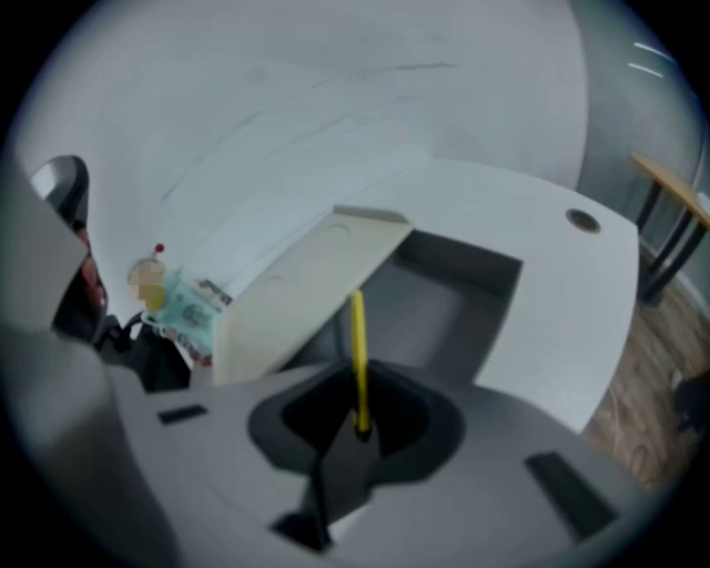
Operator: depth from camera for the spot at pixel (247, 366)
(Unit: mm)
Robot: Roughly 126 millimeters
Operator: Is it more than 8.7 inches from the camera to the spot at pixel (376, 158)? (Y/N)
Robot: Y
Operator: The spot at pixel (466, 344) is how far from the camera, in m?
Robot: Roughly 0.129 meters
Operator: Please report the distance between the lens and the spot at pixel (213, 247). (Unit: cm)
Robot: Roughly 39.2 centimeters
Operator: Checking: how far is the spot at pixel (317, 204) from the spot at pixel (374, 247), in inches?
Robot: Roughly 14.8 inches
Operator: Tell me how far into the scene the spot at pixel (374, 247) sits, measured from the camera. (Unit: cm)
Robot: Roughly 16.0 centimeters
